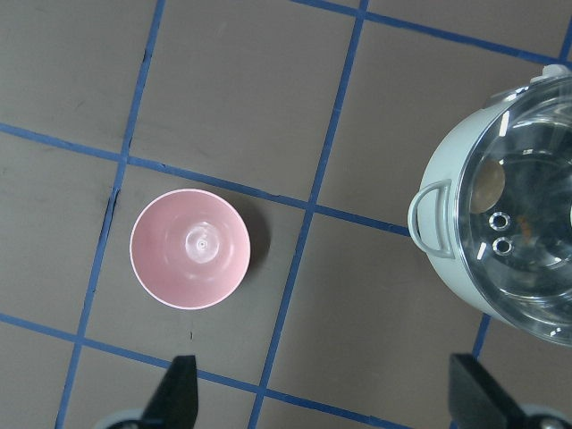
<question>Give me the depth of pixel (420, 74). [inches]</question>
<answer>19.5 in</answer>
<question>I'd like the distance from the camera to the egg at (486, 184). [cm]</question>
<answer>42.2 cm</answer>
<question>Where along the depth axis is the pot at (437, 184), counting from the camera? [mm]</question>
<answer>383 mm</answer>
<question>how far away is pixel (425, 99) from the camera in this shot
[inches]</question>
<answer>19.5 in</answer>
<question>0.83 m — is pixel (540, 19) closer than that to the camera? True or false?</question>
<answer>True</answer>
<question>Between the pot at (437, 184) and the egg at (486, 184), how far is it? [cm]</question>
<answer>7.5 cm</answer>
